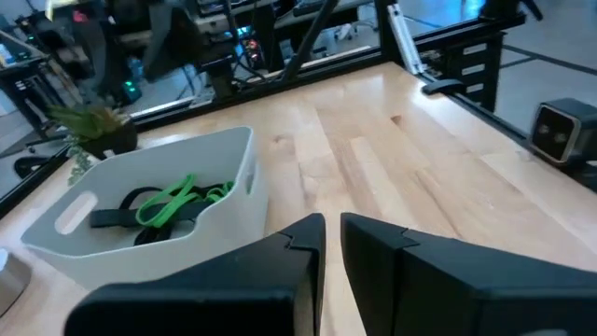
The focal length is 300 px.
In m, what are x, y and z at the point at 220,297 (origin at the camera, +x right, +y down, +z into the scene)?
(-0.010, 0.015, 0.037)

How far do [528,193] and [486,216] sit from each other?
0.045 m

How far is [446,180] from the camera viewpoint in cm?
29.5

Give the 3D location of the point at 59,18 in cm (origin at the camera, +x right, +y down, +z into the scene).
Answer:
(-21.9, -13.9, 27.1)

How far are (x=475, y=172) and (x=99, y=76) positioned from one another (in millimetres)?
350

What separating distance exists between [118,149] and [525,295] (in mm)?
629

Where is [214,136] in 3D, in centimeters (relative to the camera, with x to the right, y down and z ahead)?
(-9.5, -3.8, 33.2)

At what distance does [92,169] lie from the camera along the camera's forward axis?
13.19 inches

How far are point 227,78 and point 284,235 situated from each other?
0.627 meters

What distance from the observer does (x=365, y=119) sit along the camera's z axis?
443 millimetres

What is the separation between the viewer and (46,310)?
0.289 meters

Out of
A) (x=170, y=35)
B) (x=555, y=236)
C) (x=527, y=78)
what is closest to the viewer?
(x=555, y=236)

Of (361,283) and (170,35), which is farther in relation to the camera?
(170,35)

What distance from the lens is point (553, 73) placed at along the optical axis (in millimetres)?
1886

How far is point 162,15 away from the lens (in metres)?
0.271

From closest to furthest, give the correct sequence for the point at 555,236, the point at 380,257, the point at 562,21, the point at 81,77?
1. the point at 380,257
2. the point at 555,236
3. the point at 81,77
4. the point at 562,21

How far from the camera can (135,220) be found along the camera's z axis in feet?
1.055

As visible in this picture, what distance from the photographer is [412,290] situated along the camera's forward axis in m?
0.061

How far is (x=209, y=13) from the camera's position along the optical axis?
0.992 ft

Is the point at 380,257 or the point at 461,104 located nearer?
the point at 380,257

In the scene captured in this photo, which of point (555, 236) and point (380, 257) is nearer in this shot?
point (380, 257)

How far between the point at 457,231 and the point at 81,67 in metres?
0.387

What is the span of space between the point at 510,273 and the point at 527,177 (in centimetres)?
28.1
